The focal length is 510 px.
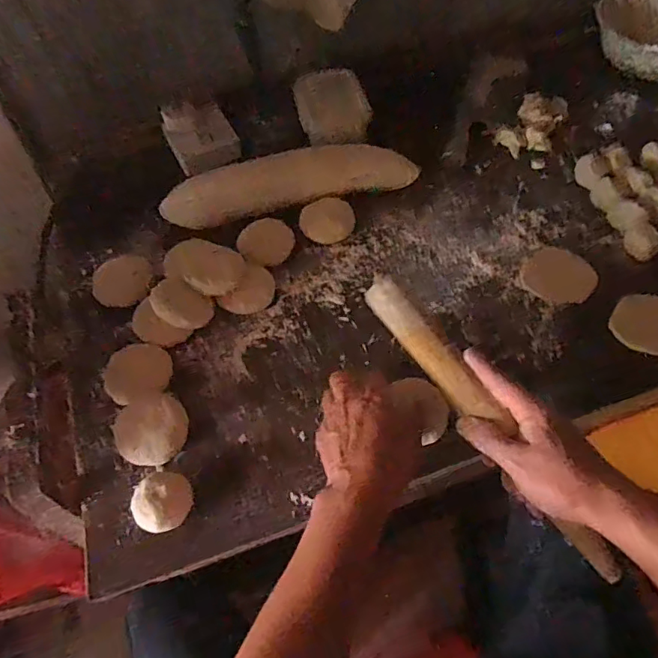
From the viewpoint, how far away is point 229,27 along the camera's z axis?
66.2 centimetres

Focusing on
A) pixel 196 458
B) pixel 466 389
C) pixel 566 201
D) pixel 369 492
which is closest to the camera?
pixel 369 492

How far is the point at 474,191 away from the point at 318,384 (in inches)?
13.62

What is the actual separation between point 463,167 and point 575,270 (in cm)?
21.1

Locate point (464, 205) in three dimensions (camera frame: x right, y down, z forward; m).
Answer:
(0.177, -0.161, 0.665)

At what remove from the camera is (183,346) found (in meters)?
0.551

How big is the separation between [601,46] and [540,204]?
0.372 meters

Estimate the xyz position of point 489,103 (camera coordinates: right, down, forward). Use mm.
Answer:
(240, -339, 765)

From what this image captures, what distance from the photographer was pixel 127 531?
18.10 inches

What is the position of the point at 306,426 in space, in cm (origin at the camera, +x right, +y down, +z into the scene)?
(-2.3, 9.7, 50.5)

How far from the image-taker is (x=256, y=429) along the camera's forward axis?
19.90 inches

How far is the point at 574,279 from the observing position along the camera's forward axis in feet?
1.960

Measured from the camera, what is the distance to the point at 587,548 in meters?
0.389

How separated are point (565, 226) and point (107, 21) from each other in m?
0.623

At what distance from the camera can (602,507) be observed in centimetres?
35.0

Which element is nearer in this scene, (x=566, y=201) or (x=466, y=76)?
(x=566, y=201)

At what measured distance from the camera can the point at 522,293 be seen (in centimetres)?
58.8

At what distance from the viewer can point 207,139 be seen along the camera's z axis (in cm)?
72.1

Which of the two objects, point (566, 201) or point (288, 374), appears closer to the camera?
point (288, 374)

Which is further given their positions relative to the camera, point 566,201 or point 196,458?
point 566,201

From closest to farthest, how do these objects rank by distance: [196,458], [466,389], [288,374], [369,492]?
[369,492]
[466,389]
[196,458]
[288,374]

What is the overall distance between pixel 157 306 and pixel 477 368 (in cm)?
33.9

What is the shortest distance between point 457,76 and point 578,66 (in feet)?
0.664
